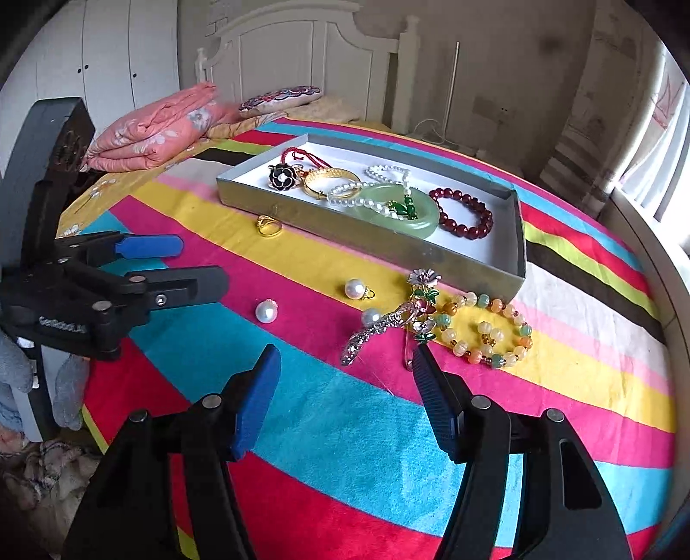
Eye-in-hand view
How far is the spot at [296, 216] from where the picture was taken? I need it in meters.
0.215 m

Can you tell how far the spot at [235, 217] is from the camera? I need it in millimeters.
239 mm

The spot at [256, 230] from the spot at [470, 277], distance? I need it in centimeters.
18.1 cm

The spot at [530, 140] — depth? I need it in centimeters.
78.0 cm

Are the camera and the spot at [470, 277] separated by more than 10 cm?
yes

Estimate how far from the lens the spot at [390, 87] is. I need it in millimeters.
916 mm

